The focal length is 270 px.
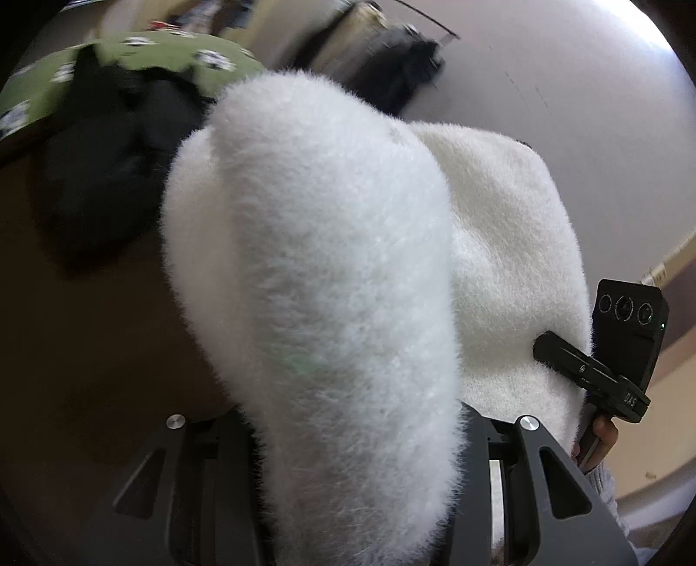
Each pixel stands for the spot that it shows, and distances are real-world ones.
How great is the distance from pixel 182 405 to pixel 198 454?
18.4cm

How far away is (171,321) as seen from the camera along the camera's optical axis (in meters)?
0.232

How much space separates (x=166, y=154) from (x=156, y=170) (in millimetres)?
22

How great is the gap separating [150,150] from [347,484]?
12.65 inches

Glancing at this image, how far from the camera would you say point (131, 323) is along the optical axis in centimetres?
20.1

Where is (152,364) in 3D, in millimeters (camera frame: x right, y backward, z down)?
(-189, -199, 73)

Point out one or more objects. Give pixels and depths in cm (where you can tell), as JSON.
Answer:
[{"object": "white fluffy garment", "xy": [331, 270], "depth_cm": 5.1}, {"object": "green panda-print cover", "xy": [144, 48]}, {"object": "black garment", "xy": [105, 174]}]

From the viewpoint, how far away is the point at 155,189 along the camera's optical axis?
0.670ft

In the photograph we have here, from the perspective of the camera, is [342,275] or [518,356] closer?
[342,275]

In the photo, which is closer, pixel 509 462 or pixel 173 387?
pixel 509 462

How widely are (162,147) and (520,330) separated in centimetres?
35.6

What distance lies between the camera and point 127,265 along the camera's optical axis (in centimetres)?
22.1

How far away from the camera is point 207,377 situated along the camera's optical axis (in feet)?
0.753

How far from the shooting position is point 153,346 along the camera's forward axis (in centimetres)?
20.8

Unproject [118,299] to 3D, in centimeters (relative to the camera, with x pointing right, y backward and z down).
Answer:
(-23.9, -20.1, 1.2)

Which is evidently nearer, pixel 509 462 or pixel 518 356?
pixel 509 462

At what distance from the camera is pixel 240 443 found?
6.2 centimetres

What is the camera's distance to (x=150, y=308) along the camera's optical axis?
0.730 ft
